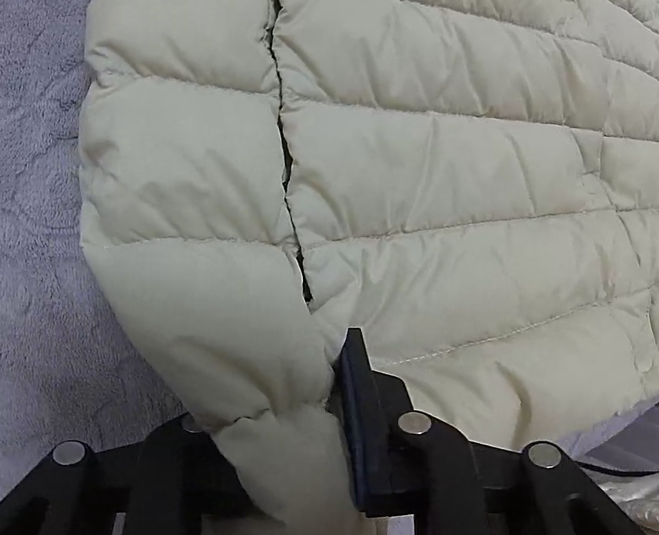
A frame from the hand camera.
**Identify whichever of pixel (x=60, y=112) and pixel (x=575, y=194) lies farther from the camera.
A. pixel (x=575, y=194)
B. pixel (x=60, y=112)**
A

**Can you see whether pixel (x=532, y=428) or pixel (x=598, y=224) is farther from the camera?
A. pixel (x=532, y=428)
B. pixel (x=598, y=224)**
B

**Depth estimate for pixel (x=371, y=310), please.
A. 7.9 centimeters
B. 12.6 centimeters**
B

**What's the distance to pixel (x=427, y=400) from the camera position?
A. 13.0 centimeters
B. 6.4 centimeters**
A

